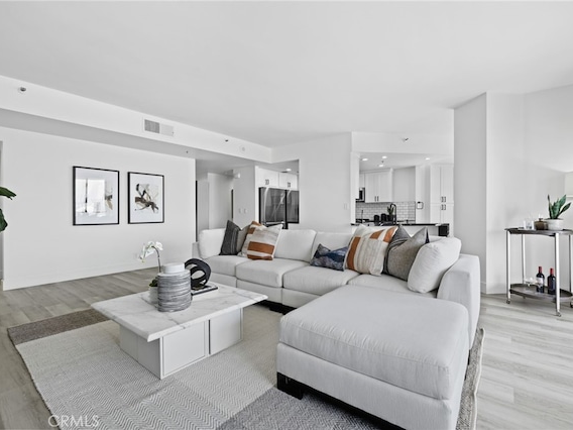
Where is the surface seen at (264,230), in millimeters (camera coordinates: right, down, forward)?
(-272, 203, 3627)

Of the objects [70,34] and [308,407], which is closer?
[308,407]

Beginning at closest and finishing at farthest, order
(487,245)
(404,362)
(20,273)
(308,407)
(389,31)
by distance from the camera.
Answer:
1. (404,362)
2. (308,407)
3. (389,31)
4. (487,245)
5. (20,273)

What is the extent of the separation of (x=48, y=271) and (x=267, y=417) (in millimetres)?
4525

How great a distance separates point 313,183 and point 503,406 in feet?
15.4

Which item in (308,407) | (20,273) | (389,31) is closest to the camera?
(308,407)

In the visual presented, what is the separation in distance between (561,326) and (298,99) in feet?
12.3

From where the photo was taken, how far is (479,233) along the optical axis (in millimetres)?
3484

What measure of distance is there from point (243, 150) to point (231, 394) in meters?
4.93

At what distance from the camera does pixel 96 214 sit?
4.80 meters

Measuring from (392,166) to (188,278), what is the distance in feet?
20.8

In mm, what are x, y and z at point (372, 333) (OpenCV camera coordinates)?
(425, 580, 1339)

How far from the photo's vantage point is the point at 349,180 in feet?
17.2

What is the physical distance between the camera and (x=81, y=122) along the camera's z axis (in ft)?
12.1

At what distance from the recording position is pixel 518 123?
3.39 meters

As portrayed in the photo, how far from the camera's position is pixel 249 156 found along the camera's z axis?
603 cm

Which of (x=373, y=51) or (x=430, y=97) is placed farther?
(x=430, y=97)

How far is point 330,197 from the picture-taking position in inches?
217

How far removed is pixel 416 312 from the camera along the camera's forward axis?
5.17ft

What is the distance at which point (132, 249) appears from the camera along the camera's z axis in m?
5.21

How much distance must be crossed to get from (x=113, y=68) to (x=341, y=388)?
352 cm

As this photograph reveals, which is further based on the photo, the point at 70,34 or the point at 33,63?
the point at 33,63

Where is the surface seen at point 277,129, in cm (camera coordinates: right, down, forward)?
(-14, -157, 513)
